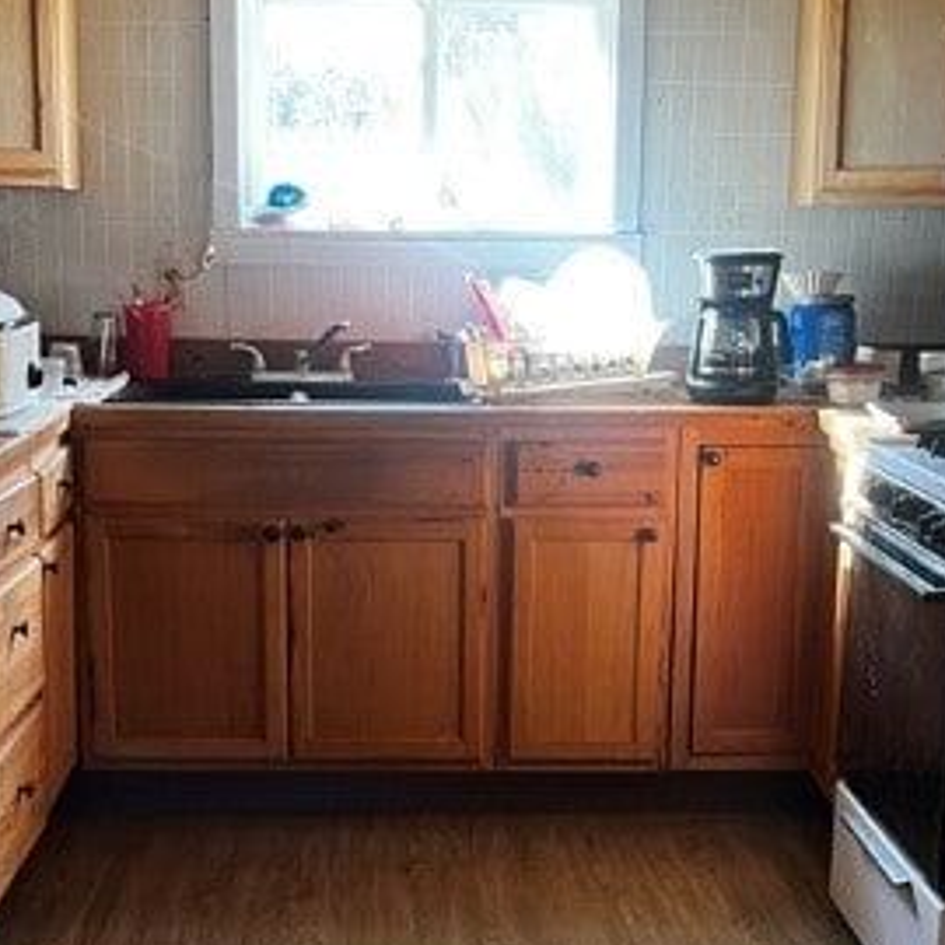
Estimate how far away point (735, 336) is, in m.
4.102
